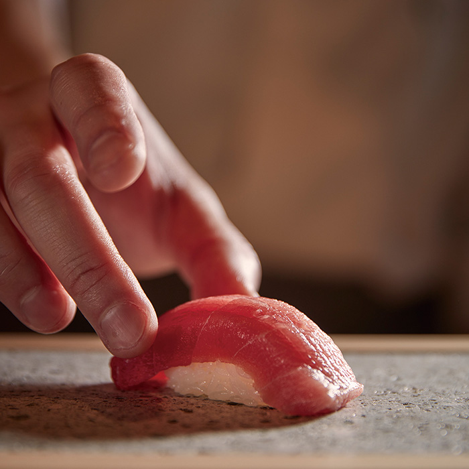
**How much is the width of the nigiri sushi located at (245, 357)? Roughly is fine. Spell it out.**
One inch.

**Range to the nigiri sushi located at (245, 357)? Roughly is fine. Spell it out.**
Nine inches.

